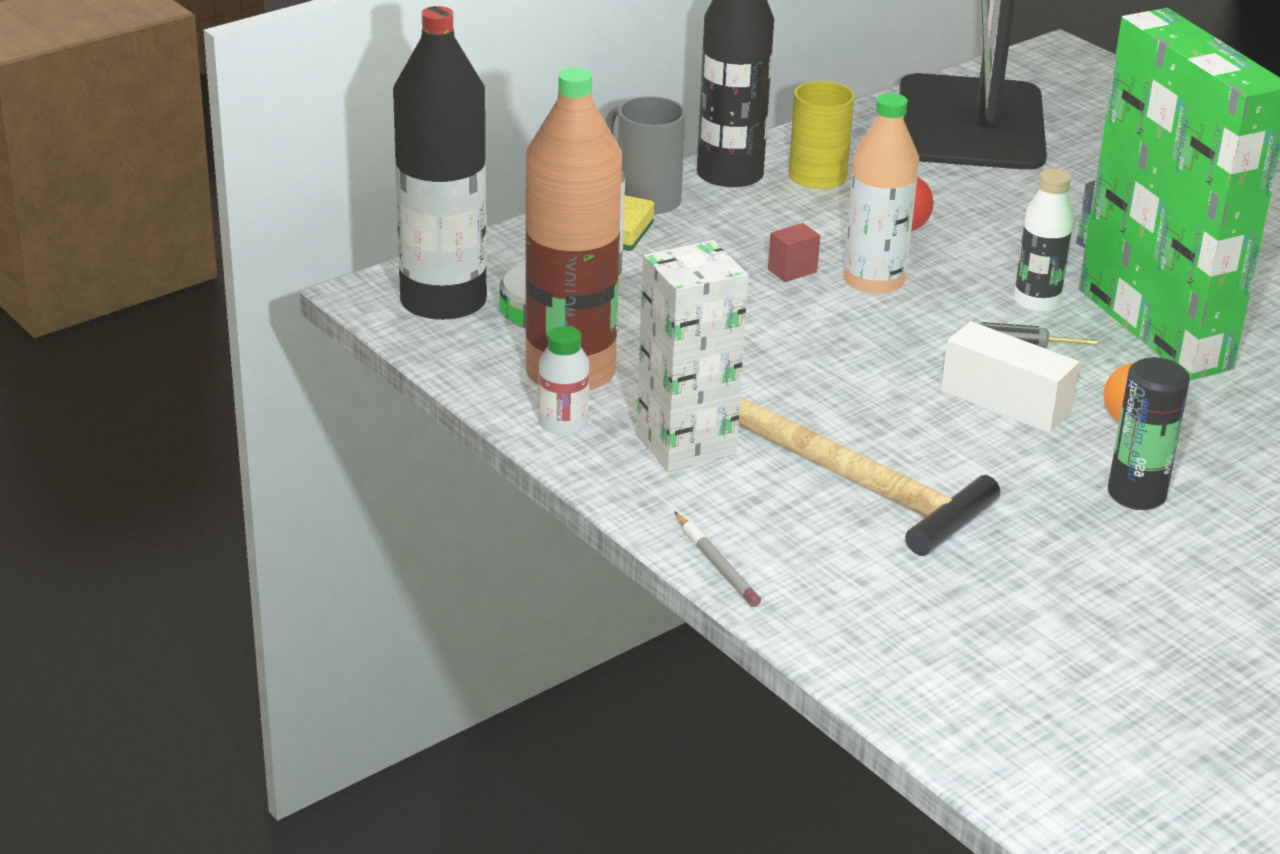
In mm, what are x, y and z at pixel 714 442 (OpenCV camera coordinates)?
(68, 14, 2060)

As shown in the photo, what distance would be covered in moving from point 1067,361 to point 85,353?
81.34 inches

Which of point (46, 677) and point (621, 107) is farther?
point (46, 677)

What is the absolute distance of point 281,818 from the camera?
9.311 ft

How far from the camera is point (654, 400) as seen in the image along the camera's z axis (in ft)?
6.709

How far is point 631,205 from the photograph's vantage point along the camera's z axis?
2.419 metres

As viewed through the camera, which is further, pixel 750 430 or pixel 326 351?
pixel 326 351

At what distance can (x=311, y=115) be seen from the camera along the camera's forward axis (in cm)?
236.2

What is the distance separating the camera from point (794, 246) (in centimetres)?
232.6

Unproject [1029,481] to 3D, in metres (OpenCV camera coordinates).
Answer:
(0.355, 0.050, 2.061)

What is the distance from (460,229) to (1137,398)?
677mm

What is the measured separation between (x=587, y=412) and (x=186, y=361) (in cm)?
174.7

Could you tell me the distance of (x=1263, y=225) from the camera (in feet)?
7.019

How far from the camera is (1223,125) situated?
6.816 feet

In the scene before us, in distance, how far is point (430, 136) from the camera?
215.0cm

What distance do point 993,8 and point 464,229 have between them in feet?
2.015

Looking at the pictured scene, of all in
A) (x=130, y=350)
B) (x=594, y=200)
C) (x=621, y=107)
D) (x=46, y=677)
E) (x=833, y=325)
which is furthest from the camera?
(x=130, y=350)

